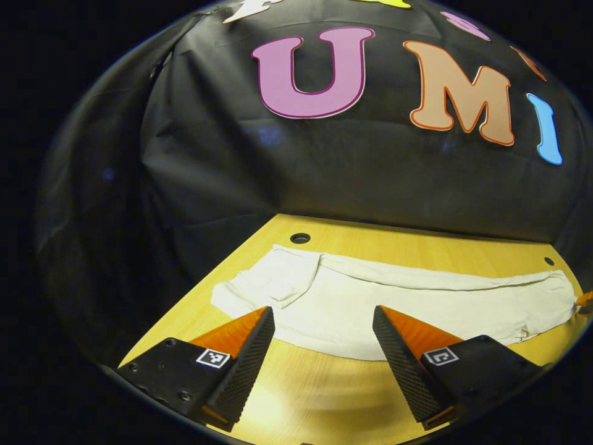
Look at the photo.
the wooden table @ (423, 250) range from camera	42 centimeters.
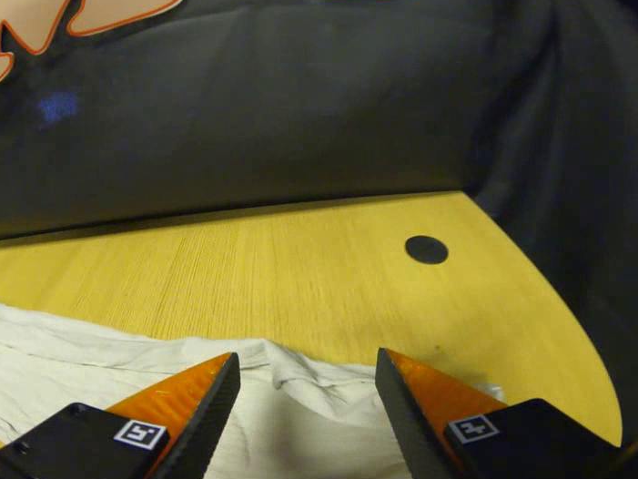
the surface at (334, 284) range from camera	30 centimeters.
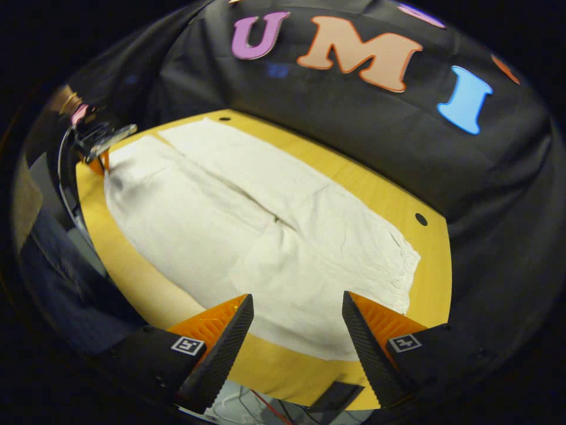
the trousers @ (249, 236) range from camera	30 centimeters.
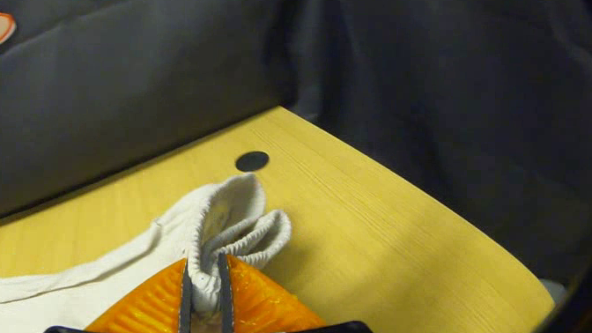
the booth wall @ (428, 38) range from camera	48 centimeters.
